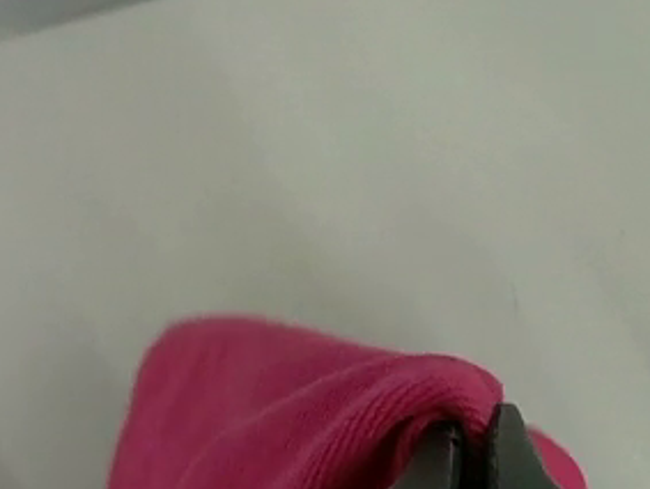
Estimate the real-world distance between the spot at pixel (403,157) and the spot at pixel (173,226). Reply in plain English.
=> They're about 148 mm apart.
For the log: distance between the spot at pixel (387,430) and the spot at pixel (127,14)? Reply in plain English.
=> Just about 474 mm.
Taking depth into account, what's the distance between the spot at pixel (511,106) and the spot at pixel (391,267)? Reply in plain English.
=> Somewhere around 153 mm.
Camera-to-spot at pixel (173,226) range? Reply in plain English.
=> Depth: 520 mm.
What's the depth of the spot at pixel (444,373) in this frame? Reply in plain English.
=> That's 137 mm.
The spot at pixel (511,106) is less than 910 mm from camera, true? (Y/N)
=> Y.
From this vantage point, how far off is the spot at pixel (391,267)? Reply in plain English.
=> Somewhere near 539 mm.
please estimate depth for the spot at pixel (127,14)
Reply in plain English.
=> About 565 mm.
